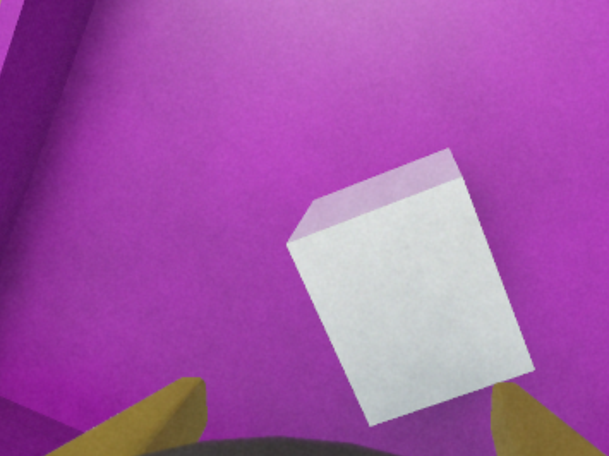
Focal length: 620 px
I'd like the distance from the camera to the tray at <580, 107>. Maybe 19 centimetres.
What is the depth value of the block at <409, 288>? Depth: 16 centimetres.
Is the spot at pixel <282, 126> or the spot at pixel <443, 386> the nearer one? The spot at pixel <443, 386> is nearer.
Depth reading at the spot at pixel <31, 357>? Maybe 24 centimetres.
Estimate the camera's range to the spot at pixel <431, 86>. Close to 19 centimetres.
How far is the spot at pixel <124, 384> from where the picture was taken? I'd say 24 centimetres.
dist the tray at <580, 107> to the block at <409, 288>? Estimated: 9 centimetres.
